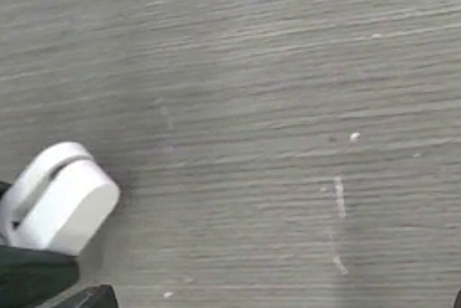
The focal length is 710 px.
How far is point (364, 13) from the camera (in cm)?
28.5
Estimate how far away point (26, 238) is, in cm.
27.5
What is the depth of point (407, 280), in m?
0.265
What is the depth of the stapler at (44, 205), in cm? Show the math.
Actual span ~ 3.7 cm
Opposite edges: (15, 182), (90, 242)
Apparent span = sqrt((90 - 15)**2 + (242 - 182)**2) = 96 px
Depth = focal length * actual span / apparent span = 710 * 3.7 / 96 = 27.4 cm
